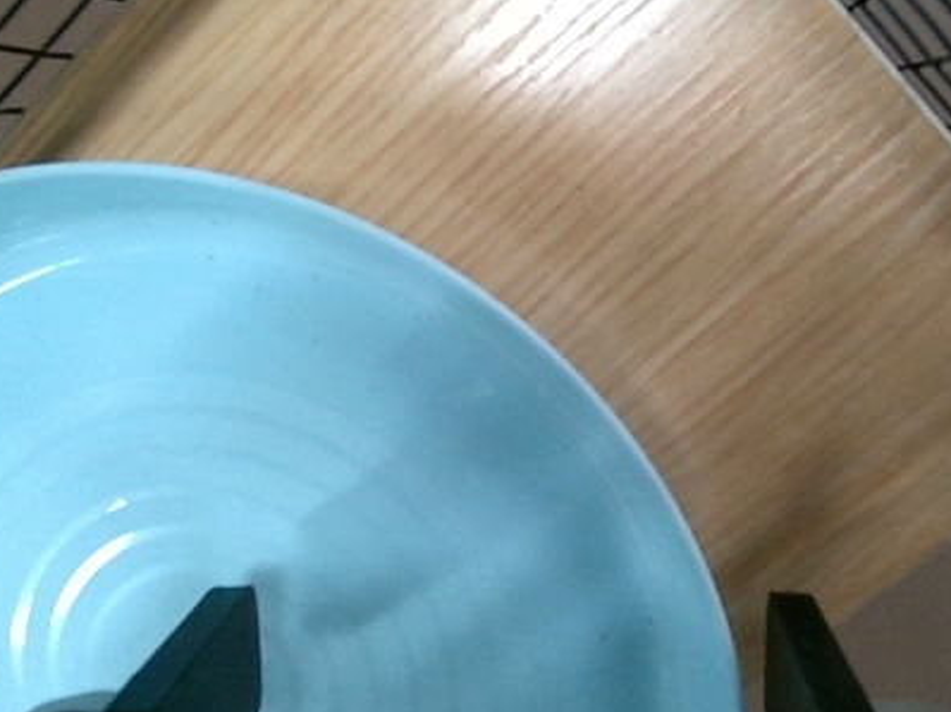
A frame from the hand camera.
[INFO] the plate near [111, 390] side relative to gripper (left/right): left
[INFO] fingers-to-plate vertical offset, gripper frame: up by 44 mm
